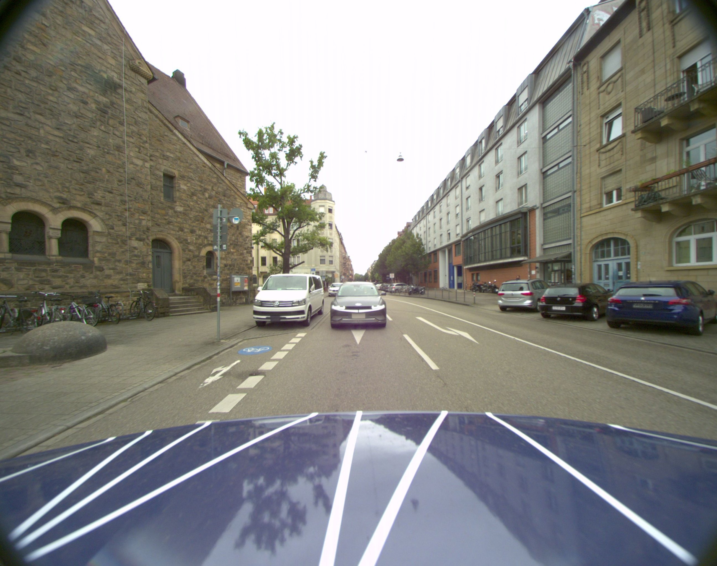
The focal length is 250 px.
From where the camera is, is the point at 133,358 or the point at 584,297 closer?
the point at 133,358

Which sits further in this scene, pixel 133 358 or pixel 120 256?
pixel 120 256

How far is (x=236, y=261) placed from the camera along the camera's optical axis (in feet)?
53.6

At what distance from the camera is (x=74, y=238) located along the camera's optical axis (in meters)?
9.24

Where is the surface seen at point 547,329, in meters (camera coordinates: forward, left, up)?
(9.04, -6.72, -1.56)

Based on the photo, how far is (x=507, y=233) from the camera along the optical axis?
23298mm

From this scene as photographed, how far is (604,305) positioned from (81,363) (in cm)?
1361

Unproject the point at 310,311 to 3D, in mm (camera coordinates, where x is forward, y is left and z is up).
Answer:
(9196, 1818, -944)

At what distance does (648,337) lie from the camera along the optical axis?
23.6ft

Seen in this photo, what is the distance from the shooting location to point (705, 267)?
10173 millimetres

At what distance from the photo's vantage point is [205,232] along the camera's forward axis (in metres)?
14.4

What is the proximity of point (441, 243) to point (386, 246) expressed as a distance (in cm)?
3008

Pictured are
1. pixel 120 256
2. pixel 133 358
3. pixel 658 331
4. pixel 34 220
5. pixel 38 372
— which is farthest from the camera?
pixel 120 256

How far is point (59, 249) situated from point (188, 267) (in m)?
4.85

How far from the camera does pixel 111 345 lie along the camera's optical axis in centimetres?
667

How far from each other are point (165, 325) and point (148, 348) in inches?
142

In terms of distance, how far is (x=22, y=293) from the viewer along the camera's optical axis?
7.95 meters

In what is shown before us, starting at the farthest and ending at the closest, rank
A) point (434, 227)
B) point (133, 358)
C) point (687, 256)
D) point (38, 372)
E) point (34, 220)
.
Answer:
point (434, 227) → point (687, 256) → point (34, 220) → point (133, 358) → point (38, 372)

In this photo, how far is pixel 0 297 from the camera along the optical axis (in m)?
7.54

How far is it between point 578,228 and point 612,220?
221 centimetres

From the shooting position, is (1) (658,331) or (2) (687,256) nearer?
(1) (658,331)

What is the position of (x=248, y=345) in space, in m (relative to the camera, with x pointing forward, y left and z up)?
(7.10, 3.14, -1.67)

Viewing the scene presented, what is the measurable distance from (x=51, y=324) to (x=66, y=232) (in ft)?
12.2
